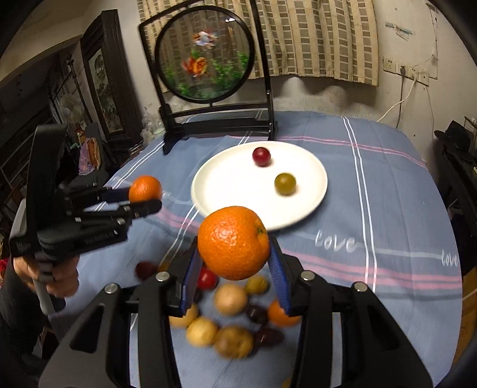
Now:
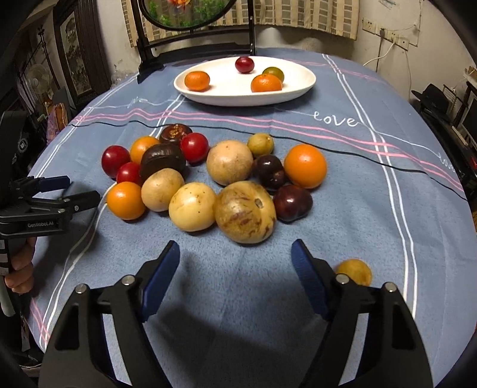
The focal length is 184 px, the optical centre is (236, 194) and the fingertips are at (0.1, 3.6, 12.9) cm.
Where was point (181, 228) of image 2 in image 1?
[194, 343]
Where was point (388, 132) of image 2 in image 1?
[388, 246]
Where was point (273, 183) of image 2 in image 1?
[257, 322]
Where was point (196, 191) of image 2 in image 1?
[203, 330]
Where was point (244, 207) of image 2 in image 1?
[228, 347]
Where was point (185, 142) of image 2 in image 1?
[199, 276]
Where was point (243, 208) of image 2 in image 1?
[228, 347]
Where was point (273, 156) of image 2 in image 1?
[259, 305]
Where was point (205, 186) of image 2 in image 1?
[209, 326]
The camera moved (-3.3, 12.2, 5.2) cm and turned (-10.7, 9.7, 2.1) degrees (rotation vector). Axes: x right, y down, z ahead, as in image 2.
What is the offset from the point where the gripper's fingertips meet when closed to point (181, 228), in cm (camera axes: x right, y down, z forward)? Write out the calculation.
Same point in image 1: (194, 343)
Lens distortion: too large to triangulate
Estimated depth ~ 12.7 cm
Right of the camera ~ -4.0 cm
Down from the camera ~ 2.4 cm
From the fingertips = (right, down, depth) - fingertips = (-4.0, 2.4, 12.7) - (0.1, 3.6, 12.9) = (-4.1, -1.2, -0.2) cm
Between the fingers? maybe
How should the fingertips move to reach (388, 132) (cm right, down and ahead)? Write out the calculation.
Same point in image 1: (388, 246)
Lens distortion: too large to triangulate
Estimated depth ~ 19.1 cm
Right of the camera ~ 22.7 cm
Down from the camera ~ -9.2 cm
From the fingertips = (right, down, depth) - fingertips = (22.7, -9.2, 19.1) - (0.1, 3.6, 12.9) = (22.6, -12.8, 6.2) cm
Between the fingers? no
